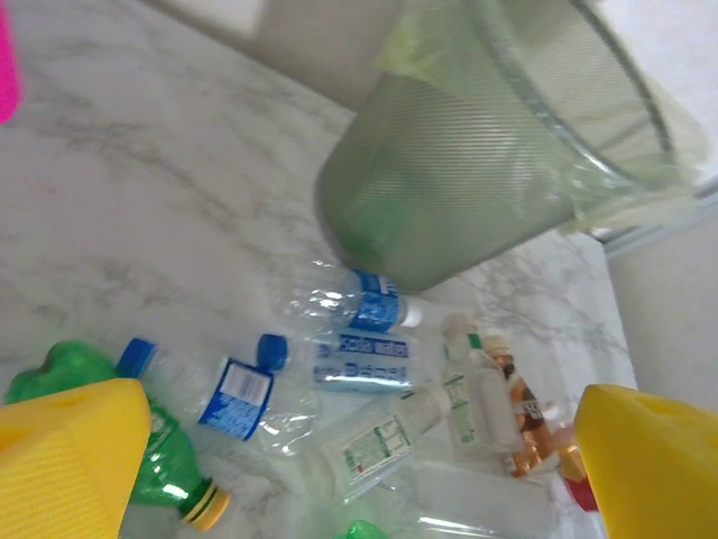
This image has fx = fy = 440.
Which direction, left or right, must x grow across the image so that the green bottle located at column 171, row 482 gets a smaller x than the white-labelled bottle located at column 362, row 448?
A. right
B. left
A.
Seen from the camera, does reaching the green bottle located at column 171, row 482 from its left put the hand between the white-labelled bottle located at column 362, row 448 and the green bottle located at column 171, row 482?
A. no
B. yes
A.
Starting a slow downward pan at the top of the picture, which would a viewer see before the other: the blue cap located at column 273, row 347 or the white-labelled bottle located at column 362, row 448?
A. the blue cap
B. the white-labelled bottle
A.
